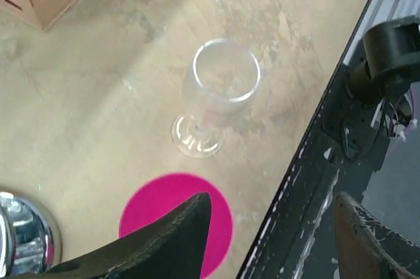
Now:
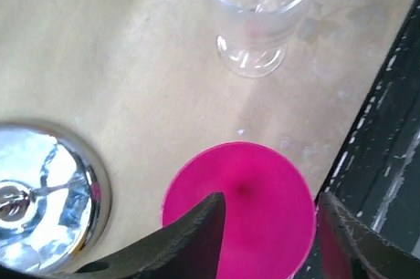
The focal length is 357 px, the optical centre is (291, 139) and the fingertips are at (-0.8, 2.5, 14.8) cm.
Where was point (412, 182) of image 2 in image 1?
[321, 242]
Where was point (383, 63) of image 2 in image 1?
[295, 152]
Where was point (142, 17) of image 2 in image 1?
[112, 108]
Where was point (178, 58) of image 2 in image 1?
[138, 140]
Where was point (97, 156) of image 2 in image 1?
[53, 218]
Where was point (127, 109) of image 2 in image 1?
[88, 179]
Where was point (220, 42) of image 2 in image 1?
[174, 130]
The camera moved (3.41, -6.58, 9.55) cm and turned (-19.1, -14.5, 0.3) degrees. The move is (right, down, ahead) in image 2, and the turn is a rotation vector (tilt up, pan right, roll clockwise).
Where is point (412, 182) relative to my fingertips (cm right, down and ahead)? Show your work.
Same point in image 1: (321, 242)
Lens distortion: small
Without the rotation = (321, 242) rotated by (19.1, 14.5, -0.3) degrees = (414, 121)
Shift in y = 121 - 182 = -61 px
Pixels from centre = 121 - 139 = -18 px
Depth = (focal length * move down - pixels from centre * move ahead) / shift = (357 * (-6.58) - (-18) * 9.55) / (-61) = (-2349.06 - (-171.9)) / (-61) = -2177.16 / (-61) = 35.7 cm
Right of the camera = (x - centre x) * depth / focal length = (412 - 291) * 35.7 / 357 = 12.1 cm
Down from the camera = (y - centre y) * depth / focal length = (182 - 139) * 35.7 / 357 = 4.3 cm
From the fingertips = (right, down, depth) - fingertips = (12.1, 4.3, 35.7) - (-0.8, 2.5, 14.8) = (12.9, 1.8, 20.9) cm
If I closed now, would that point be between the fingertips? no
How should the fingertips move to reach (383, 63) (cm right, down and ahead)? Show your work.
Same point in image 1: (295, 152)
Lens distortion: small
Without the rotation = (295, 152) rotated by (19.1, 14.5, -0.3) degrees = (391, 27)
Shift in y = 27 - 63 = -36 px
Pixels from centre = 27 - 139 = -112 px
Depth = (focal length * move down - pixels from centre * move ahead) / shift = (357 * (-6.58) - (-112) * 9.55) / (-36) = (-2349.06 - (-1069.6)) / (-36) = -1279.46 / (-36) = 35.5 cm
Right of the camera = (x - centre x) * depth / focal length = (383 - 291) * 35.5 / 357 = 9.1 cm
Down from the camera = (y - centre y) * depth / focal length = (63 - 139) * 35.5 / 357 = -7.6 cm
From the fingertips = (right, down, depth) - fingertips = (9.1, -7.6, 35.5) - (-0.8, 2.5, 14.8) = (9.9, -10.1, 20.7) cm
If I closed now, would that point be between the fingertips? no
